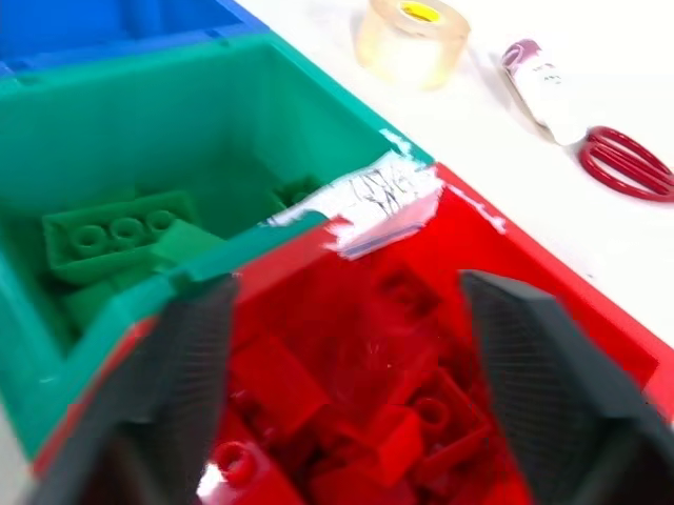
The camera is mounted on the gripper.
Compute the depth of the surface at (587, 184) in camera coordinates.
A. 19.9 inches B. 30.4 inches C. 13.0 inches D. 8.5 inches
C
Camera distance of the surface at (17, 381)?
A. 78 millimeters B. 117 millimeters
B
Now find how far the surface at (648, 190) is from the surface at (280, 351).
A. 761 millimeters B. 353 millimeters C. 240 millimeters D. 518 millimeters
B
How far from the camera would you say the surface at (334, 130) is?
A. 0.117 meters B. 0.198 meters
B
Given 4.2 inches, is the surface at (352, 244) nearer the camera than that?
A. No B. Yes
A
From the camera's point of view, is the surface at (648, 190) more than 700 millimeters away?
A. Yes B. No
B
